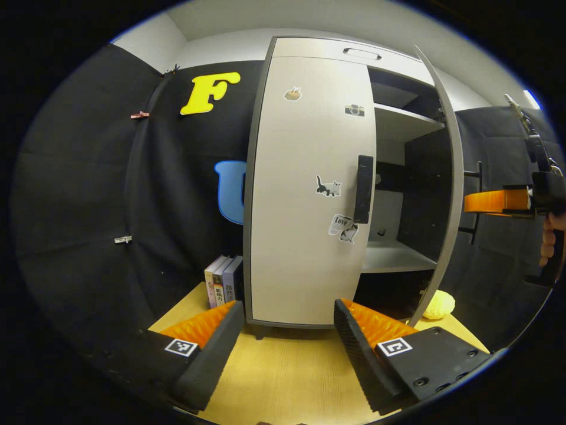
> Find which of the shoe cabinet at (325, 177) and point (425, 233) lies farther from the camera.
Point (425, 233).
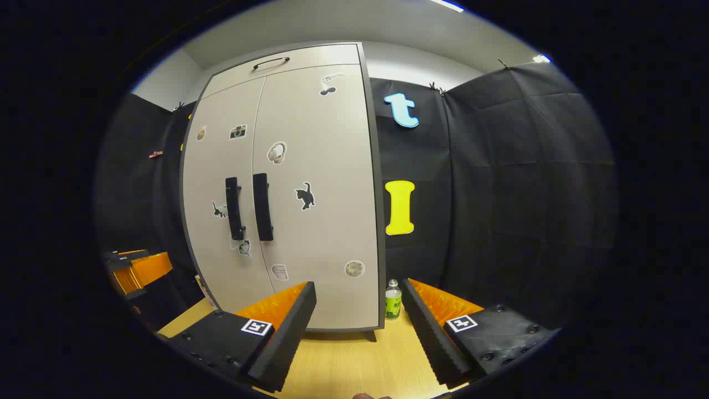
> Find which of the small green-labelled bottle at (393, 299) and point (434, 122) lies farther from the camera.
Point (434, 122).
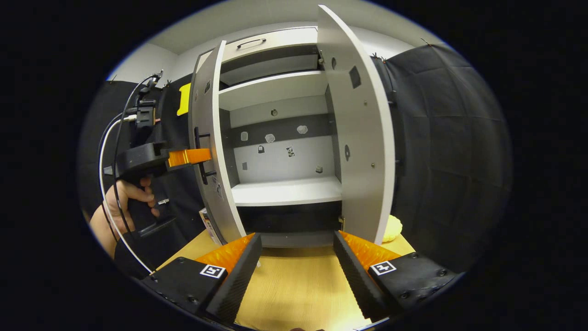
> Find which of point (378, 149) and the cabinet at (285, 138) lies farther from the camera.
The cabinet at (285, 138).
